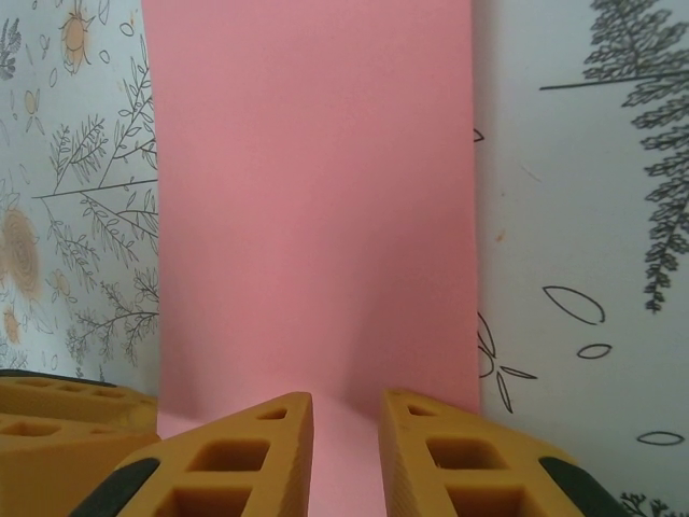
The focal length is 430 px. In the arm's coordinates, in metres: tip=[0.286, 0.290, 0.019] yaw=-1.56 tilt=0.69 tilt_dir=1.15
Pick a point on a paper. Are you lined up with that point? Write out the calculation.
Paper: at (313, 195)
Spot straight below the gripper: (360, 403)
Error right in the image ≈ -0.012 m
Error up in the image ≈ 0.047 m
Image right, in the arm's axes = (cos(yaw), sin(yaw)) = (cos(-1.56), sin(-1.56)) = (0.011, -1.000)
Image up, in the arm's axes = (-sin(yaw), cos(yaw)) = (1.000, 0.011)
Move = error right × image right + error up × image up = -0.012 × (0.011, -1.000) + 0.047 × (1.000, 0.011) = (0.047, 0.013) m
Goal = tip + move = (0.286, 0.290) + (0.047, 0.013) = (0.333, 0.303) m
Distance to move = √(0.047² + 0.013²) = 0.049 m
Lined up (within 0.02 m)? 0.049 ≥ 0.02, so no
